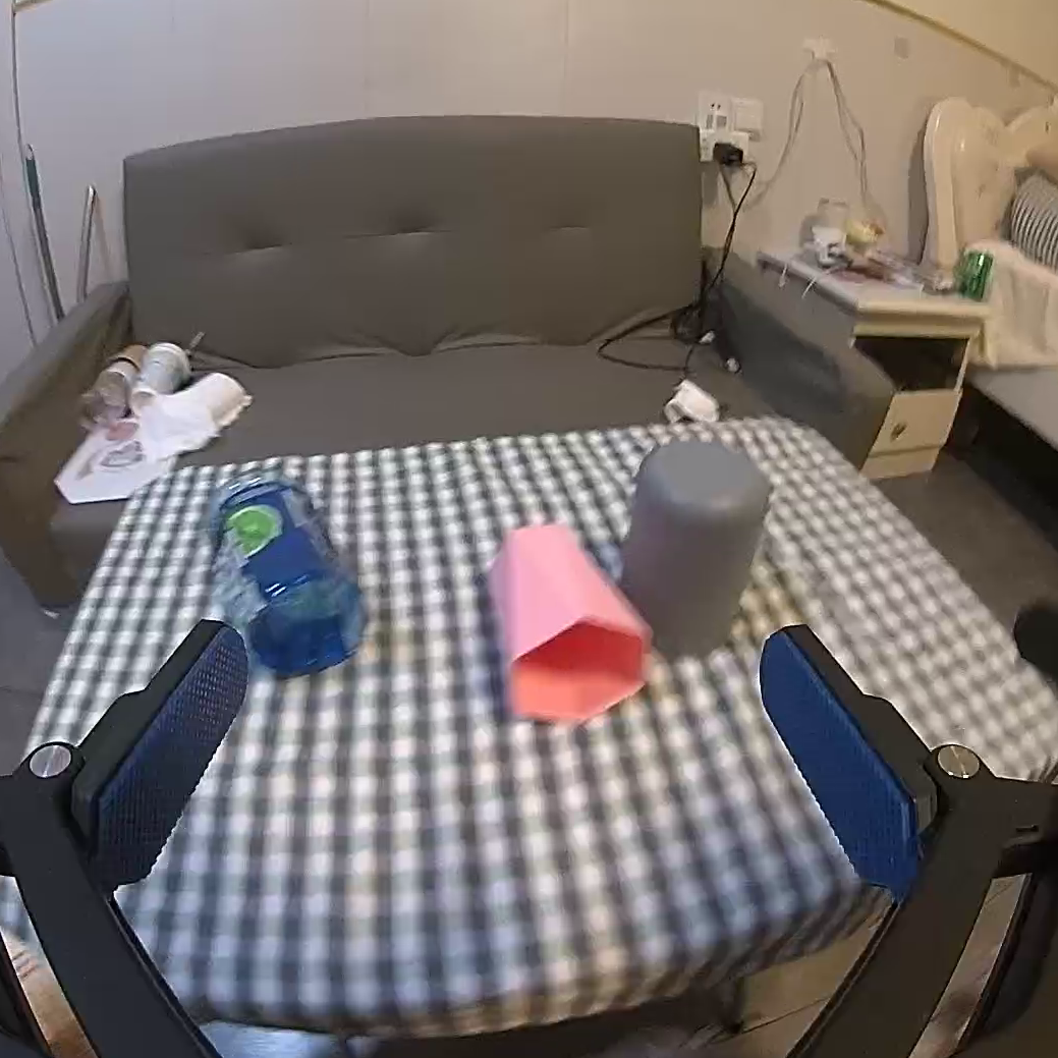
Prompt: Which way do you tap the pink hexagonal cup, left or right in this view, to close the gap between it and the blue bottle near (284, 587)?
Response: left

Prompt: Turn the picture a quarter turn clockwise: would the blue bottle near (284, 587) be above or below the pink hexagonal cup?
Response: above

